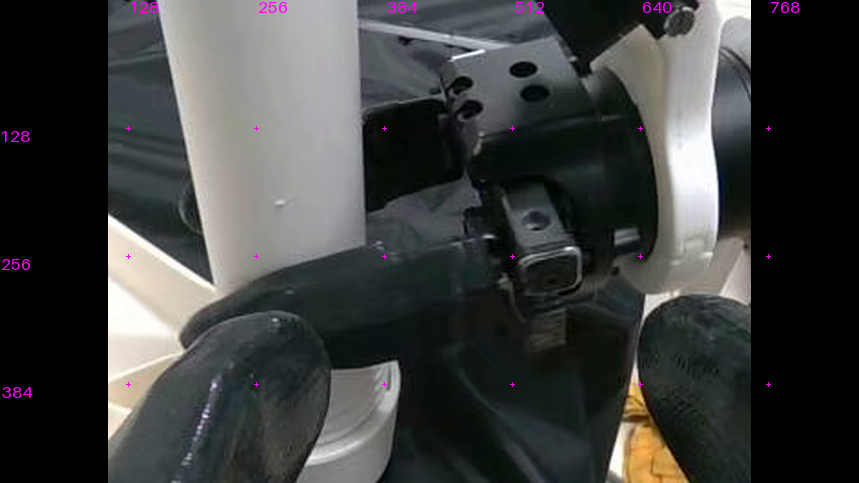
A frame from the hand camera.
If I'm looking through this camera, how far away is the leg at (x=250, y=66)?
Approximately 14.2 cm

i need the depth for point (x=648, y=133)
Approximately 14.8 cm

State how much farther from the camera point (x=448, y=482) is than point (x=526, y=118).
Approximately 5.7 cm

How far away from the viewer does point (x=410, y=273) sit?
Approximately 14.9 cm

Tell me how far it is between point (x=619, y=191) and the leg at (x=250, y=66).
Approximately 7.8 cm

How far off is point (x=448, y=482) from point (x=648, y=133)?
Approximately 11.6 cm

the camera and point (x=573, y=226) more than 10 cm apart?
Yes

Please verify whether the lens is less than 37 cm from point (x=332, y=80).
Yes

